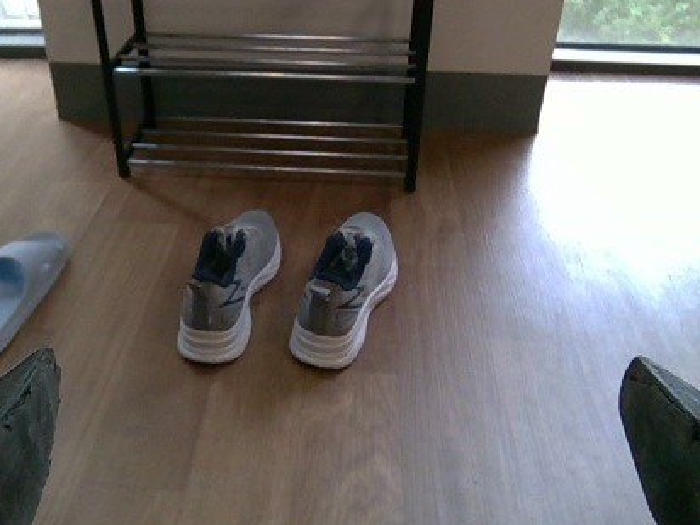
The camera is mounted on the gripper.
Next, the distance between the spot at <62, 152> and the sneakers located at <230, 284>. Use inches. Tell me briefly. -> The distance of the spot at <62, 152> from the sneakers located at <230, 284> is about 24.9 inches.
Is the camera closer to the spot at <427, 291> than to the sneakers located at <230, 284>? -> No
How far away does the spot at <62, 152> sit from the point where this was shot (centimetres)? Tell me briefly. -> The camera sees the spot at <62, 152> at a depth of 122.8 centimetres.
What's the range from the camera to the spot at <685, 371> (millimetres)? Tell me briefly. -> The camera is separated from the spot at <685, 371> by 847 millimetres.
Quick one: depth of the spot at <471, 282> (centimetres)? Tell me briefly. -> Measured from the camera, the spot at <471, 282> is 96.0 centimetres away.
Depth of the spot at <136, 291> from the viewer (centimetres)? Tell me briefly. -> The distance from the camera to the spot at <136, 291> is 90.7 centimetres.
